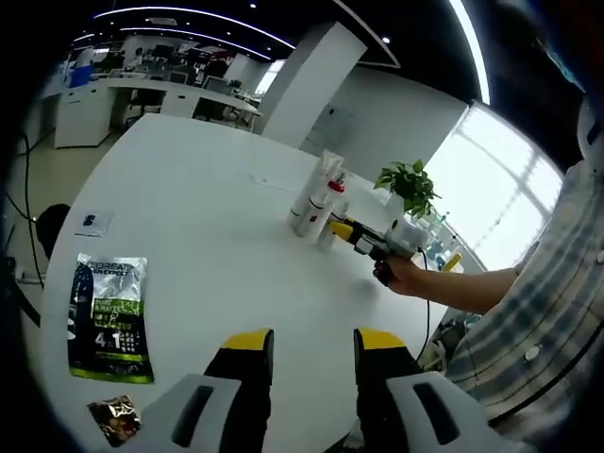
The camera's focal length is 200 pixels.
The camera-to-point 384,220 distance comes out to 93.2 cm.
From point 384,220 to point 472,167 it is 198.4 cm.
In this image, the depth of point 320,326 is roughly 28.0 cm.
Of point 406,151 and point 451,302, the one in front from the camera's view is point 451,302.
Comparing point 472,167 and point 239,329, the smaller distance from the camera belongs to point 239,329.
